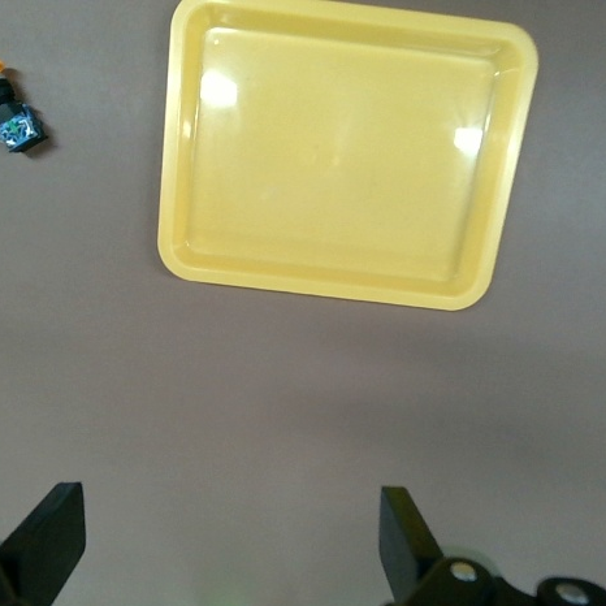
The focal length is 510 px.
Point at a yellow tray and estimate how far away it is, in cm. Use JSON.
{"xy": [342, 137], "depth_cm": 49.6}
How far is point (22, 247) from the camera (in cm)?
52.8
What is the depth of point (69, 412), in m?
0.572
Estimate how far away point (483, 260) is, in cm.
50.1
